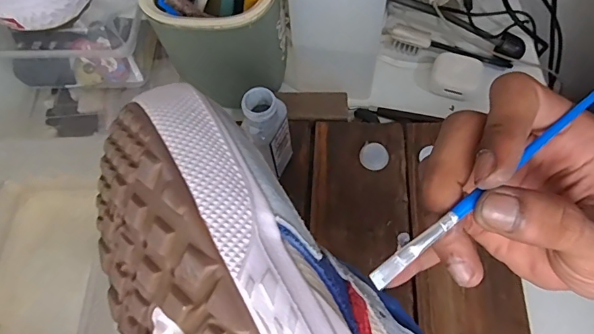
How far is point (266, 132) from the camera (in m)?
0.376
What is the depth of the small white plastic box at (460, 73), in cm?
50.8
